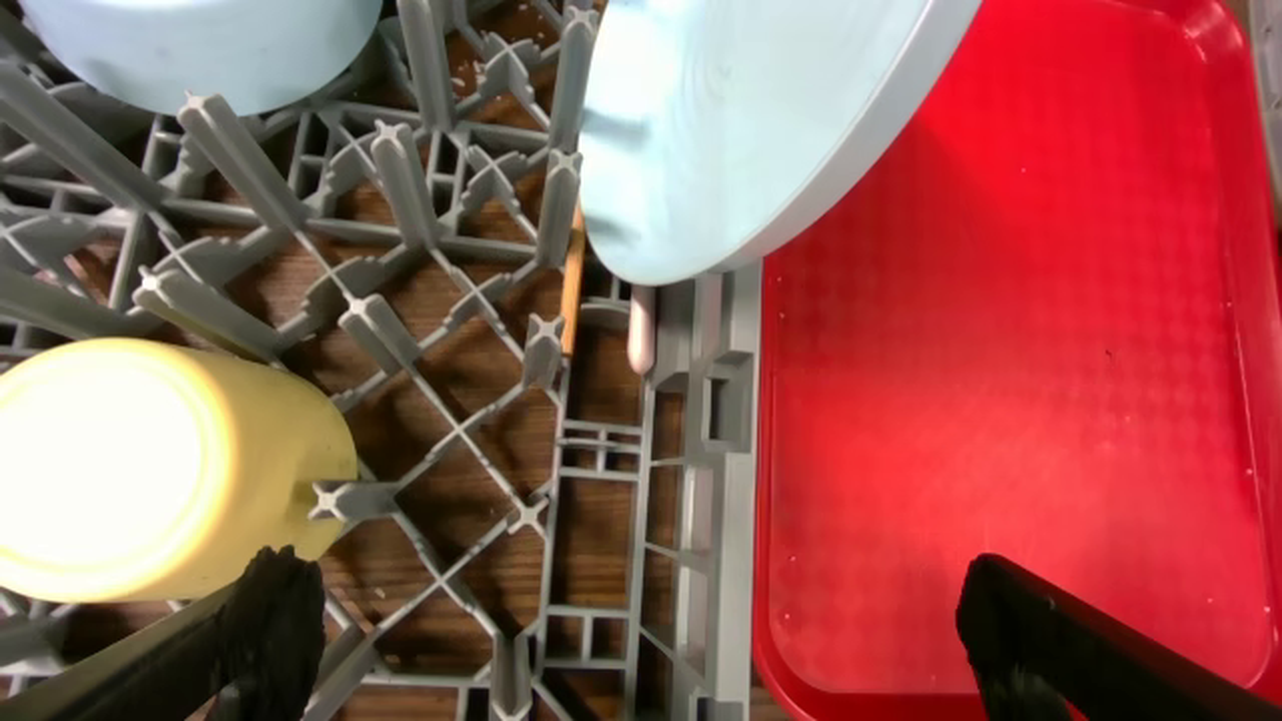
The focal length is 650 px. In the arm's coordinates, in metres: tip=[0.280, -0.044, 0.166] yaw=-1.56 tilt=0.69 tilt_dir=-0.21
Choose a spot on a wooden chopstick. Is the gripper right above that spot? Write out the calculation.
Wooden chopstick: pixel (571, 301)
Where the gripper would land: (561, 534)
Error right in the picture ≈ -0.001 m
Error up in the picture ≈ 0.087 m
Picture right, in the arm's axes = (cos(yaw), sin(yaw)) = (cos(-1.56), sin(-1.56)) = (0.011, -1.000)
Picture up, in the arm's axes = (-sin(yaw), cos(yaw)) = (1.000, 0.011)
Move = error right × picture right + error up × picture up = -0.001 × (0.011, -1.000) + 0.087 × (1.000, 0.011) = (0.087, 0.002) m
Target = tip + move = (0.280, -0.044) + (0.087, 0.002) = (0.367, -0.042) m
Length of the move = √(0.087² + 0.002²) = 0.087 m
Lined up (within 0.02 m)? 0.087 ≥ 0.02, so no
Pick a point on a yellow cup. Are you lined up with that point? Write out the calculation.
Yellow cup: pixel (139, 471)
Where the gripper would land: (561, 534)
Error right in the picture ≈ -0.097 m
Error up in the picture ≈ 0.017 m
Picture right, in the arm's axes = (cos(yaw), sin(yaw)) = (cos(-1.56), sin(-1.56)) = (0.011, -1.000)
Picture up, in the arm's axes = (-sin(yaw), cos(yaw)) = (1.000, 0.011)
Move = error right × picture right + error up × picture up = -0.097 × (0.011, -1.000) + 0.017 × (1.000, 0.011) = (0.016, 0.097) m
Target = tip + move = (0.280, -0.044) + (0.016, 0.097) = (0.296, 0.053) m
Length of the move = √(0.016² + 0.097²) = 0.098 m
Lined up (within 0.02 m)? 0.098 ≥ 0.02, so no
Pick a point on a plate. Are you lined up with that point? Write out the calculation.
Plate: pixel (760, 121)
Where the gripper would land: (561, 534)
Error right in the picture ≈ 0.041 m
Error up in the picture ≈ 0.114 m
Picture right, in the arm's axes = (cos(yaw), sin(yaw)) = (cos(-1.56), sin(-1.56)) = (0.011, -1.000)
Picture up, in the arm's axes = (-sin(yaw), cos(yaw)) = (1.000, 0.011)
Move = error right × picture right + error up × picture up = 0.041 × (0.011, -1.000) + 0.114 × (1.000, 0.011) = (0.114, -0.040) m
Target = tip + move = (0.280, -0.044) + (0.114, -0.040) = (0.394, -0.084) m
Length of the move = √(0.114² + (-0.040)²) = 0.121 m
Lined up (within 0.02 m)? 0.121 ≥ 0.02, so no
